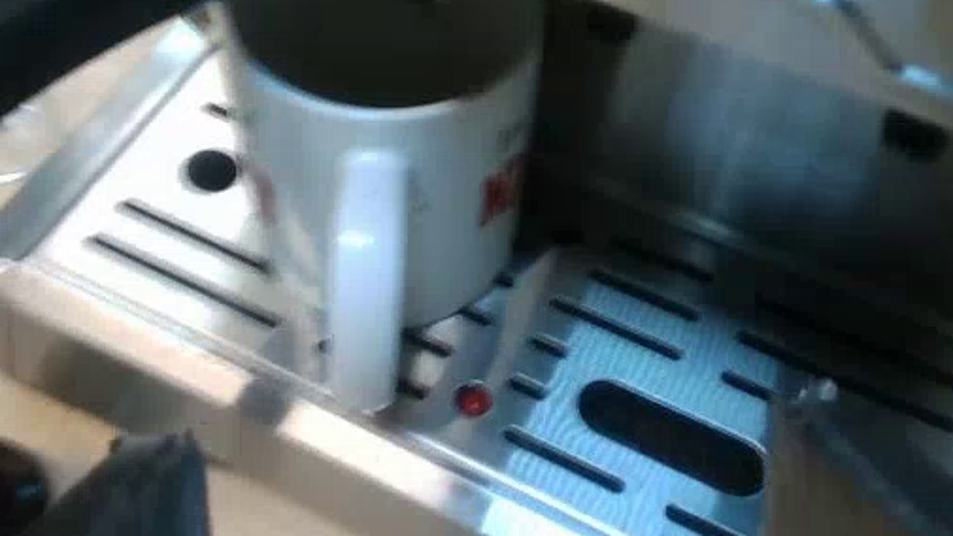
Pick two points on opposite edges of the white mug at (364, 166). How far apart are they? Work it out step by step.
True span ≈ 7.4 cm
Edge pixels: (248, 150), (517, 188)
Apparent span = √((517 - 248)² + (188 - 150)²) = 272 px
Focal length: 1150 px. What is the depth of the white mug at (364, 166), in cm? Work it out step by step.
Depth = focal length · true span / apparent span = 1150 · 7.4 / 272 = 31.3 cm
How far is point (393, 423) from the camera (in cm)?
32.8
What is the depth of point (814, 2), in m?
0.16
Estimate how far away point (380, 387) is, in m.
0.30
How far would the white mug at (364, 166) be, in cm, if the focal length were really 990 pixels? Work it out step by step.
Depth = focal length · true span / apparent span = 990 · 7.4 / 272 = 26.9 cm
